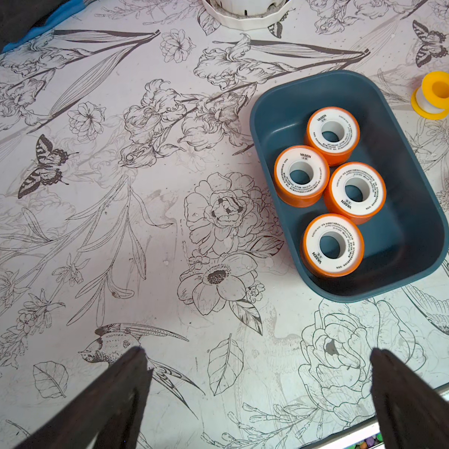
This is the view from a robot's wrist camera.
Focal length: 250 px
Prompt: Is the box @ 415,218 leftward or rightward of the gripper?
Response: Right

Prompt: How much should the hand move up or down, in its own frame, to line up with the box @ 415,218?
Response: Down 4.4 cm

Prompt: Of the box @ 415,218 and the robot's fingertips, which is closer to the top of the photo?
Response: The box @ 415,218

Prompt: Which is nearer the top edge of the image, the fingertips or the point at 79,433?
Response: The fingertips

